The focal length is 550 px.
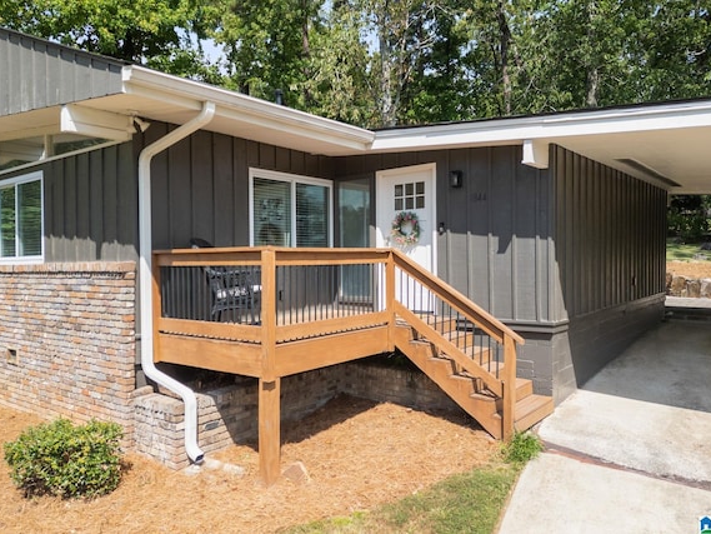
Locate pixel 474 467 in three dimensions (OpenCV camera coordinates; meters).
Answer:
(1.05, 1.78, 4.87)

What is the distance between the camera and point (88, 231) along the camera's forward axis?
5841 mm

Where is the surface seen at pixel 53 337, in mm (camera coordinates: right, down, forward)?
(-3462, 801, 6191)

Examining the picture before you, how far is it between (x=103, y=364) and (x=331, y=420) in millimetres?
2562

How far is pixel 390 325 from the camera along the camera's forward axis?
602cm

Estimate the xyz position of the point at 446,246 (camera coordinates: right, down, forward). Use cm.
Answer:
(115, -25, 690)

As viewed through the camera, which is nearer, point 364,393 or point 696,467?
point 696,467

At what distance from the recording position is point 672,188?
1062 centimetres

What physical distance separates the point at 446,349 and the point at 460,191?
2121 mm

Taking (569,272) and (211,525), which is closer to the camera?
(211,525)

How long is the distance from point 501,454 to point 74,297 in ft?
15.4

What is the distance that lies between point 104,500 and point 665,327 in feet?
30.7

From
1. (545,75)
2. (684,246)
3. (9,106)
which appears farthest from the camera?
(684,246)

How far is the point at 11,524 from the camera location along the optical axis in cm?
427

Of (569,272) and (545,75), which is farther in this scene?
(545,75)

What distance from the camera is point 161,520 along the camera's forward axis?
13.7ft

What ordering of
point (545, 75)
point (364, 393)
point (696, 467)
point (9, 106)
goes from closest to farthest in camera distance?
point (696, 467), point (9, 106), point (364, 393), point (545, 75)

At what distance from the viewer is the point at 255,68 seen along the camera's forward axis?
1975 cm

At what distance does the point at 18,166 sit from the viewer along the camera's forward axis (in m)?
6.71

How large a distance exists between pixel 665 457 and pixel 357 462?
2.78 m

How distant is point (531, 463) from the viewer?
4.94 m

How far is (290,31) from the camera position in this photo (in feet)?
62.1

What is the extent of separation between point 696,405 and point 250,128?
227 inches
